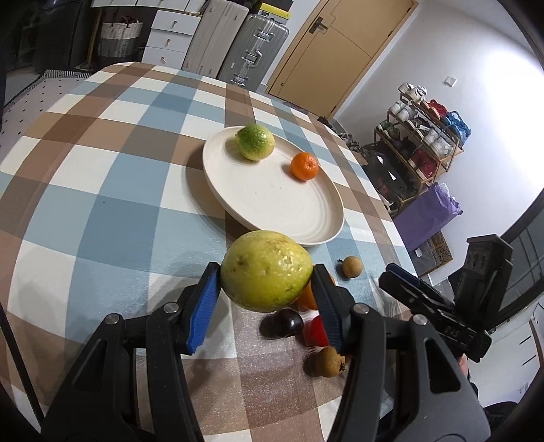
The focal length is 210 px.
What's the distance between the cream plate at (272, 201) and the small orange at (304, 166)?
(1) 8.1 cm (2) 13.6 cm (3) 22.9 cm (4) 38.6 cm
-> 1
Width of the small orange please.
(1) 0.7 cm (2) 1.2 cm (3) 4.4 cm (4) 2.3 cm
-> 3
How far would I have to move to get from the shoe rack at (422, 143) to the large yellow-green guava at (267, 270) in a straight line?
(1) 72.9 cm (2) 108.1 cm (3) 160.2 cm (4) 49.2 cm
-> 3
